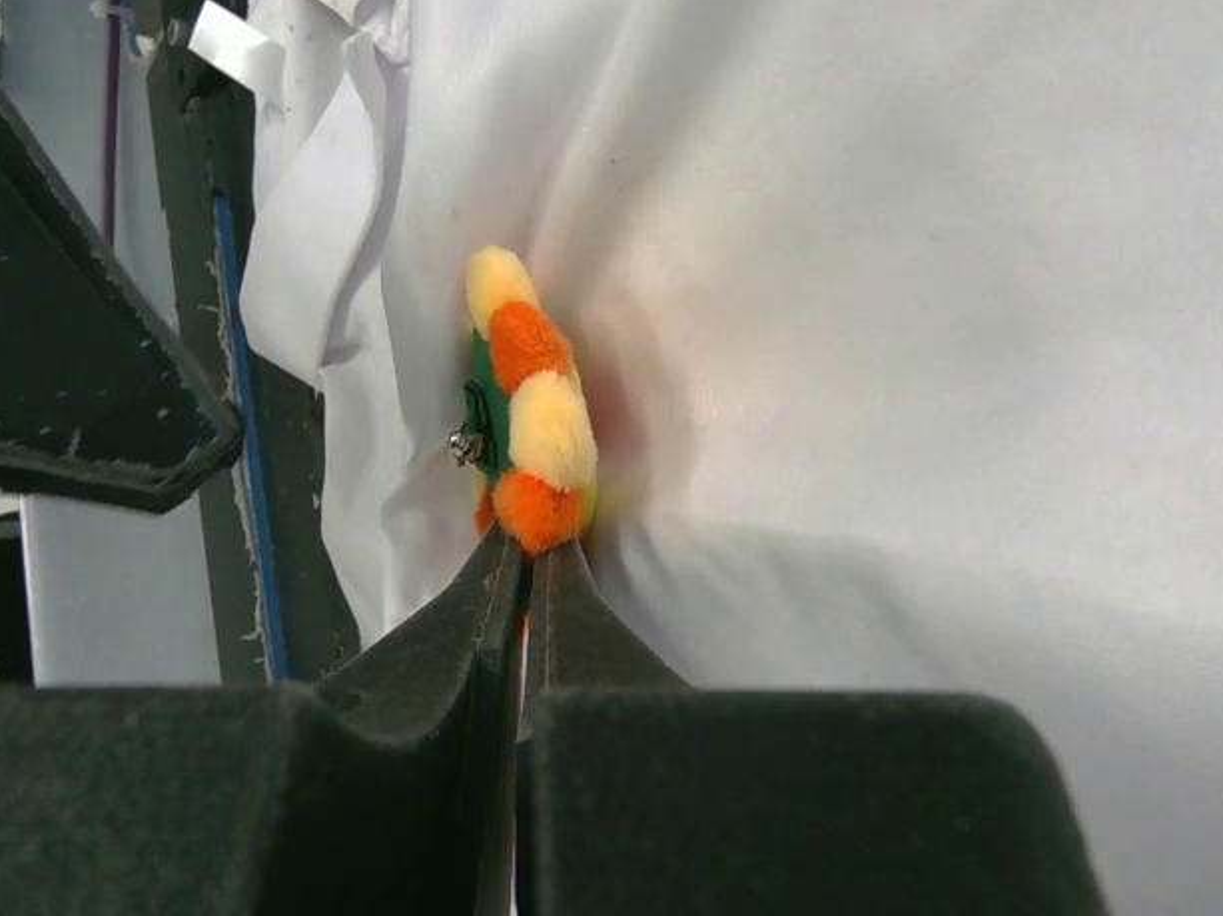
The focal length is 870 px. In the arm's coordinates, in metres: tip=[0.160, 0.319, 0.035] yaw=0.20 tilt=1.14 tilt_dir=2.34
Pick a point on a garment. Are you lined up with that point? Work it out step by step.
Garment: pixel (940, 216)
Going straight down, the gripper lands at: (615, 533)
Offset right in the image ~ 0.061 m
Offset up in the image ~ 0.048 m
Image right, in the arm's axes = (cos(yaw), sin(yaw)) = (cos(0.20), sin(0.20)) = (0.980, 0.199)
Image up, in the arm's axes = (-sin(yaw), cos(yaw)) = (-0.199, 0.980)
Move = offset right * image right + offset up * image up = 0.061 * (0.980, 0.199) + 0.048 * (-0.199, 0.980) = (0.050, 0.059) m
New position = tip + move = (0.160, 0.319) + (0.050, 0.059) = (0.210, 0.378) m
Distance to move = sqrt(0.050**2 + 0.059**2) = 0.077 m
Lined up (within 0.02 m)? 0.077 >= 0.02, so no
